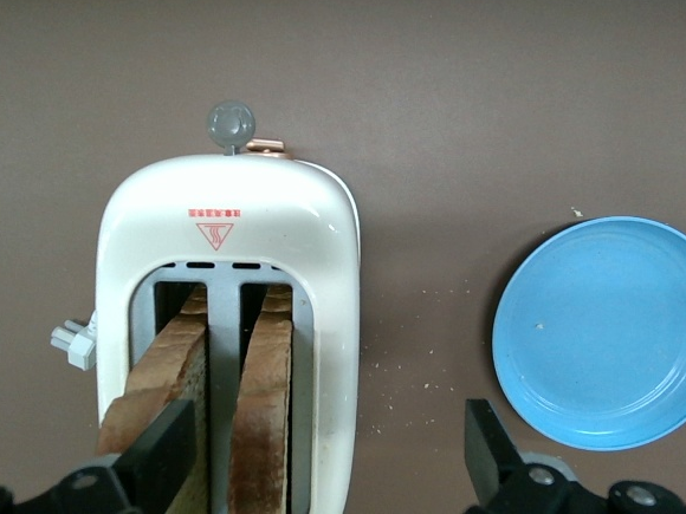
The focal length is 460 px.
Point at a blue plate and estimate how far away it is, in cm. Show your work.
Position in the image: (612, 331)
Endpoints: (613, 218), (613, 449)
Size in the image = 449 − 218 = 231 px
True size ≈ 19.6 cm
Distance = focal length × true size ÷ size in the image = 460 × 19.6 ÷ 231 = 39.0 cm
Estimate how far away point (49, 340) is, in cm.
37.8
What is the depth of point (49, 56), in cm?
35.1
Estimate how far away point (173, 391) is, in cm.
17.7
